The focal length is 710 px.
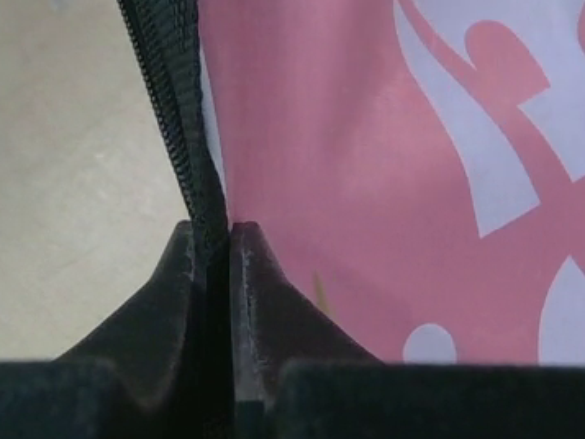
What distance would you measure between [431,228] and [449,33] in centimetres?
6.7

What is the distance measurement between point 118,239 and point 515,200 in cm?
15.6

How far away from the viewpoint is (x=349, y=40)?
0.762 ft

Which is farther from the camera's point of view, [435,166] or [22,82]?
[22,82]

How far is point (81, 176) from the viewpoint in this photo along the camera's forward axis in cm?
29.4

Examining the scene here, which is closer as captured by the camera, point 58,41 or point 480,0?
point 480,0

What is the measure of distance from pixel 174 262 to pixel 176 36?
44 mm

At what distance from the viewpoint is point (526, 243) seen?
25.3 centimetres

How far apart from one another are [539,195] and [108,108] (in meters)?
0.169

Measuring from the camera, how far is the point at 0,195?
301 mm

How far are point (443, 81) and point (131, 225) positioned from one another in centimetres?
13.7

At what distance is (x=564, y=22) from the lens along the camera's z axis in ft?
0.821

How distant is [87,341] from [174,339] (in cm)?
1.1

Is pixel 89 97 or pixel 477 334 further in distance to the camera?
pixel 89 97

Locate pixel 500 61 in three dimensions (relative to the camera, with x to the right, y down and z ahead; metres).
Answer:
(0.071, -0.055, 0.249)

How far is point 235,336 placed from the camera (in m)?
0.088

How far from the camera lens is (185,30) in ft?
0.425

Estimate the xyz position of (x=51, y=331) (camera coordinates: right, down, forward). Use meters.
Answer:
(-0.105, 0.049, 0.306)

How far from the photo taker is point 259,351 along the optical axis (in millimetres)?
82

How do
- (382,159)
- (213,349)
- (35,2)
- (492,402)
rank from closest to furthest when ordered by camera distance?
(492,402) → (213,349) → (382,159) → (35,2)

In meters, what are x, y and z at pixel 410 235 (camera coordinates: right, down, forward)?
(0.039, 0.005, 0.247)

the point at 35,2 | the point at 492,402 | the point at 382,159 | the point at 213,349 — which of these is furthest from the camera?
the point at 35,2

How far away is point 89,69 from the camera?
11.31 inches
